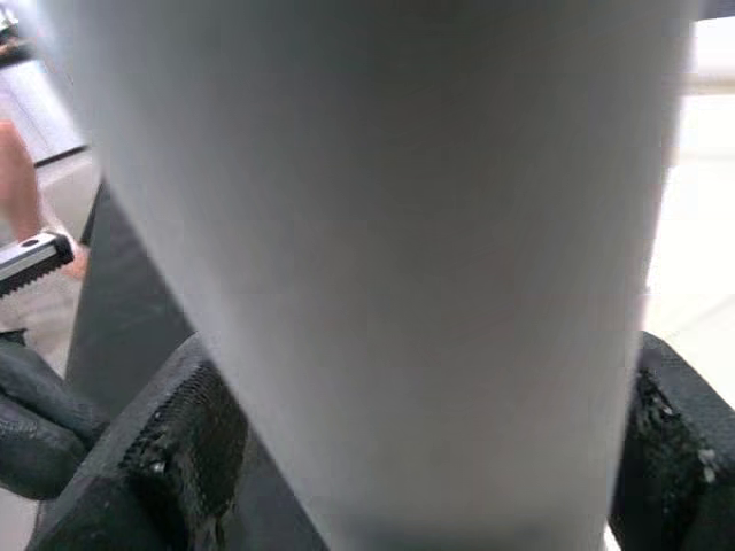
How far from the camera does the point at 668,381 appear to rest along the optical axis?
0.07m

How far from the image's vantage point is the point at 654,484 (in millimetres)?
65

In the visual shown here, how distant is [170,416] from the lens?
0.07m

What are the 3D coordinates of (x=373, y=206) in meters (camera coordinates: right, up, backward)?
(0.001, 0.005, -0.037)

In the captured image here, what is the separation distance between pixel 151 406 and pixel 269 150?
4.7cm

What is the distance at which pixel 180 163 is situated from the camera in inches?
1.57

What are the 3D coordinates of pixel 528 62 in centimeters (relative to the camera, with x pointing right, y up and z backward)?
(1.1, 1.4, -3.2)

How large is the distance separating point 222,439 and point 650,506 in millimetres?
63

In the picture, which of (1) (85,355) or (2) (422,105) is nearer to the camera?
(2) (422,105)

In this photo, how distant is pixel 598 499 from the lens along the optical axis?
0.07 m

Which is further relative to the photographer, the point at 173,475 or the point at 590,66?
the point at 173,475

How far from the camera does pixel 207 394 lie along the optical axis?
0.226ft

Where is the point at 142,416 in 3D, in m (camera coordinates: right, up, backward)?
(-0.031, -0.020, -0.065)

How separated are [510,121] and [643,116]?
1.2 centimetres

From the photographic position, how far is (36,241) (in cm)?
19.2

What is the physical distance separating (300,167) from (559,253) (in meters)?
0.02

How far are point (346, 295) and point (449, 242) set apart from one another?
1.0 cm

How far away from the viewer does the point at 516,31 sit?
0.03 m

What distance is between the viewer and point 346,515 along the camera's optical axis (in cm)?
6.4

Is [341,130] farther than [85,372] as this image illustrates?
No

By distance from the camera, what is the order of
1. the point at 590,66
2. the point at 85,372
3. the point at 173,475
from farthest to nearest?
the point at 85,372 > the point at 173,475 > the point at 590,66

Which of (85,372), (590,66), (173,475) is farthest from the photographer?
(85,372)
